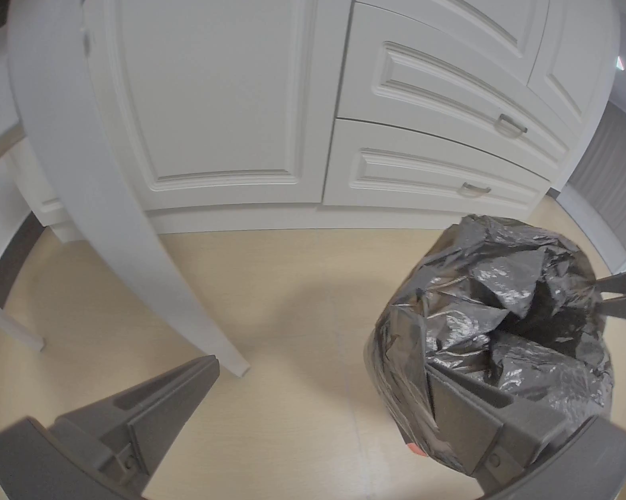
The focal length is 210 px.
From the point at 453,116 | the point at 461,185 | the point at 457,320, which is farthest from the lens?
the point at 461,185

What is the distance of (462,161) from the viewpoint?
382 mm

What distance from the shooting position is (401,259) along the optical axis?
1.557 ft

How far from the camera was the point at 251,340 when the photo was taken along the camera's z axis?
319mm

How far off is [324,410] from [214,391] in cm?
17.0

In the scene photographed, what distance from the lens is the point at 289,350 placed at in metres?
0.315

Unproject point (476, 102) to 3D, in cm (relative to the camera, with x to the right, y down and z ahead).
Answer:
(31.2, -28.5, 27.9)

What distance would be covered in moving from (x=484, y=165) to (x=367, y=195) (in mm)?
310

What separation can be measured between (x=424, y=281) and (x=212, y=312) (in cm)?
35.6

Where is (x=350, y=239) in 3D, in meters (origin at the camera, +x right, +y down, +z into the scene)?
(0.091, -0.026, 0.500)

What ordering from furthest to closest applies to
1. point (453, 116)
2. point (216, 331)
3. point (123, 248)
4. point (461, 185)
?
point (461, 185) → point (453, 116) → point (216, 331) → point (123, 248)

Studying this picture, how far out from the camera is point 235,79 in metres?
0.240

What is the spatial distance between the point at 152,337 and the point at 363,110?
1.740 feet

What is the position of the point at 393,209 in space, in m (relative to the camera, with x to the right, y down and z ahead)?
(0.199, -0.100, 0.486)

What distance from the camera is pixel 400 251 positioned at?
49.3 cm

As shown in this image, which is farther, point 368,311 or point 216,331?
point 368,311

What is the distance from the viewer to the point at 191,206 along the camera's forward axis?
15.44 inches

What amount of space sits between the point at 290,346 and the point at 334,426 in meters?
0.144

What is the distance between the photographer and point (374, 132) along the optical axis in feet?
1.083

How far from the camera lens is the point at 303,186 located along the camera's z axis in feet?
1.320

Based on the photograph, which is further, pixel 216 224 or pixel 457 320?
pixel 216 224

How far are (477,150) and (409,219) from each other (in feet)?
0.792

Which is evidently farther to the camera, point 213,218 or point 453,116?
point 213,218
